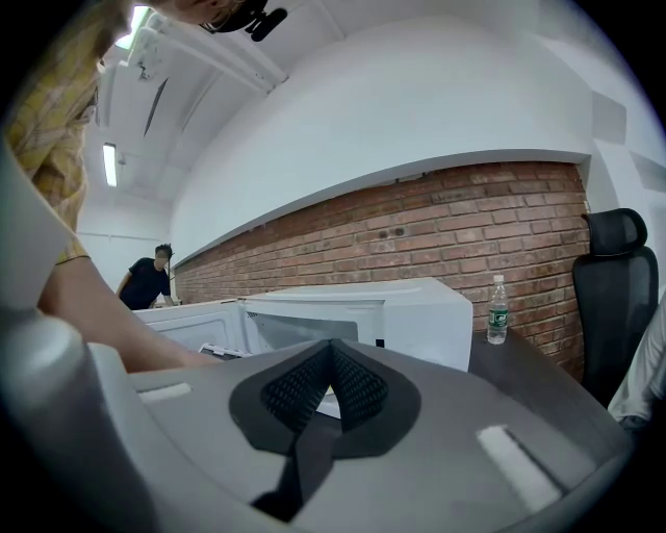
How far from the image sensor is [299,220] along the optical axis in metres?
0.884

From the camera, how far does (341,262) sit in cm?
75.8

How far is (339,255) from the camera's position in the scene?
0.763 metres

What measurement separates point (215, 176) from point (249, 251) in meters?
0.990

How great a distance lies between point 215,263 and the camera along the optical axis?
1.418 m

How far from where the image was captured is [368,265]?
0.696 metres

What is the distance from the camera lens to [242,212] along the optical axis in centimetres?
96.0

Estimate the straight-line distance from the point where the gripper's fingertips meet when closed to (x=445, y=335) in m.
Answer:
0.124

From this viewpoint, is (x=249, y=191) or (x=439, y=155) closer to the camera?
(x=439, y=155)

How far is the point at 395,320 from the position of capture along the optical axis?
0.544 ft

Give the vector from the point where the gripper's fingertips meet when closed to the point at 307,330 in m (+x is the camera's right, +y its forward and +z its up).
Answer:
(-0.086, 0.415, -0.180)

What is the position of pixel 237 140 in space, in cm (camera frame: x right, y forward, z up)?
(-90.1, 110.5, 116.0)

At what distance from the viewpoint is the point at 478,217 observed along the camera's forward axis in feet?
1.584

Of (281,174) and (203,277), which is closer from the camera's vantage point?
(281,174)

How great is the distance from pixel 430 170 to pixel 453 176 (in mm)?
110

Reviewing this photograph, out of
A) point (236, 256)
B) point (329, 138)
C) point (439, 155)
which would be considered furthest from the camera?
point (236, 256)

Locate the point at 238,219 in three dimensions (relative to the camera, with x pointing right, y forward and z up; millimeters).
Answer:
(-668, 983, 315)

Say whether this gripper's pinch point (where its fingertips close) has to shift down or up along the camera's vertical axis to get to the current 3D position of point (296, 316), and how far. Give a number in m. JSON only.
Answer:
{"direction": "down", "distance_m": 0.041}

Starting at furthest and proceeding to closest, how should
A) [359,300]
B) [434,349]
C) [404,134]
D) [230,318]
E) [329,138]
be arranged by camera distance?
[329,138]
[404,134]
[230,318]
[359,300]
[434,349]

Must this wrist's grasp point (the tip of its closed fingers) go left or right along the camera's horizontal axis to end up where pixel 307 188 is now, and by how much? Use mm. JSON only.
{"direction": "left", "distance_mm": 121}

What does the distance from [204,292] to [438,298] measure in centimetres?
226.6

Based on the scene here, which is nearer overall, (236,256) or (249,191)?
(249,191)

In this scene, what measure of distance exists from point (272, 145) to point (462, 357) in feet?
4.143

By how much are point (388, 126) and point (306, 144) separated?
0.431 m

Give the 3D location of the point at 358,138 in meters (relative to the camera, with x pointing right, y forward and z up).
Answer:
(0.108, 0.585, 0.555)

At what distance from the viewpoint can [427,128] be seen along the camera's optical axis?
0.453m
